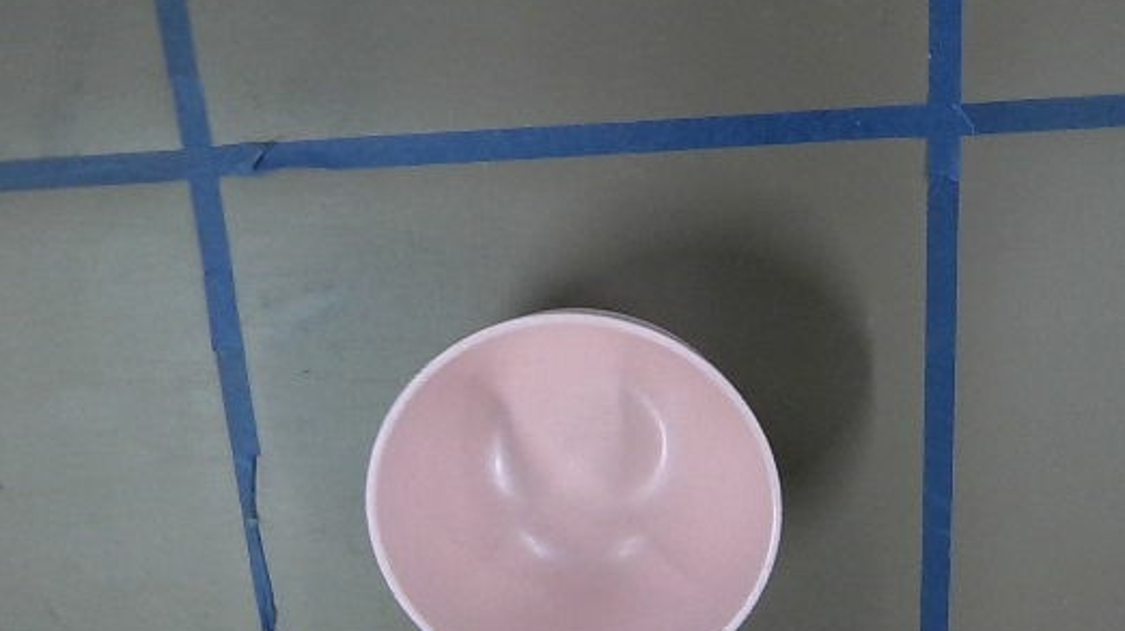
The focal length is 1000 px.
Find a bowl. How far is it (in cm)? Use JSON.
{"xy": [574, 494], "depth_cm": 34.7}
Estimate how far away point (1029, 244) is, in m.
0.322
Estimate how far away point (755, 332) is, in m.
0.334
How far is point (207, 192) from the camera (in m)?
0.325
